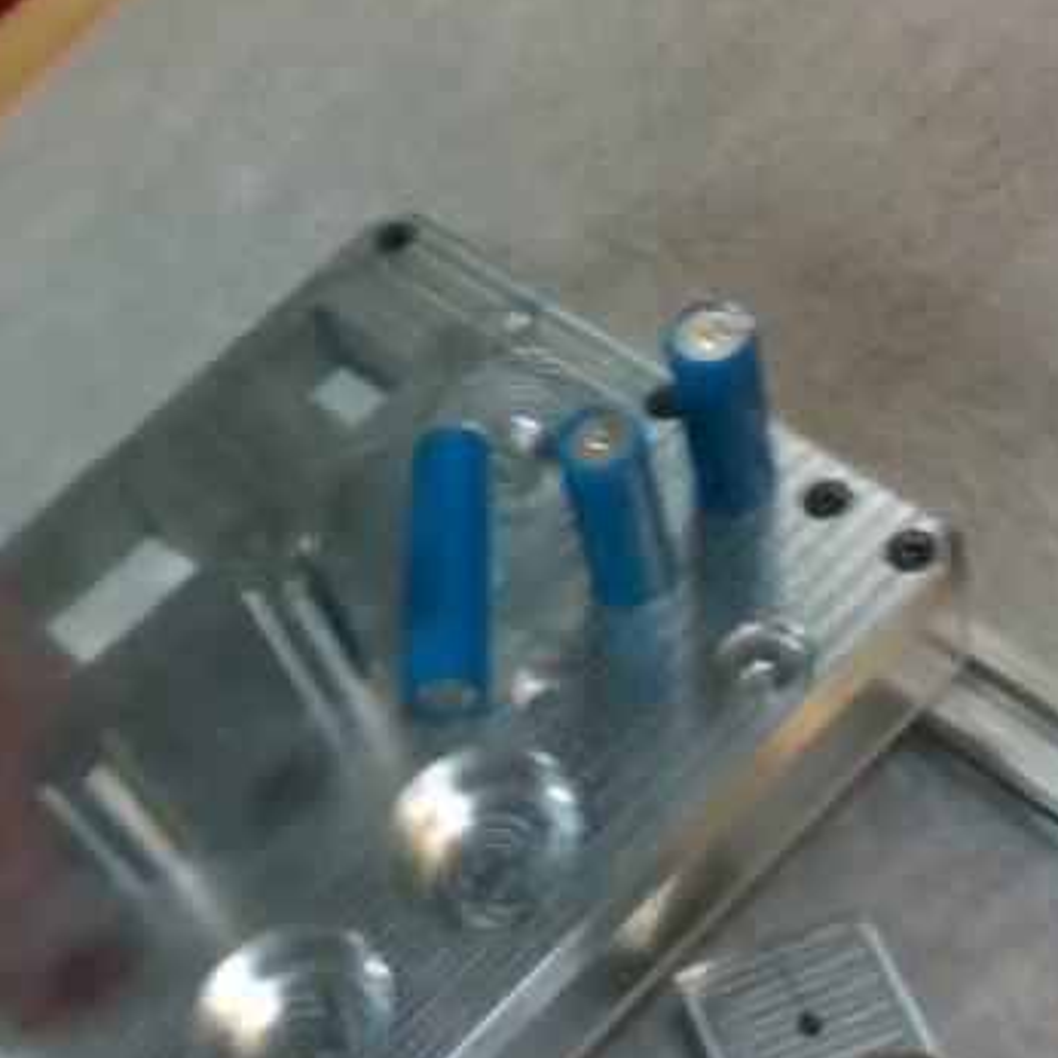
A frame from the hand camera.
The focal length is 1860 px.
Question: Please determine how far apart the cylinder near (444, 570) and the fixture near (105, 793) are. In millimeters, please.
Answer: Around 86 mm

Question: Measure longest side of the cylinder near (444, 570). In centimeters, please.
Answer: Around 6.7 cm

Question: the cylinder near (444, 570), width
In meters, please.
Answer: Around 0.017 m

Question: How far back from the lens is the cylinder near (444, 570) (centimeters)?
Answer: Around 39.0 cm

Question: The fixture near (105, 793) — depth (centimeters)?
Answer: Around 36.1 cm

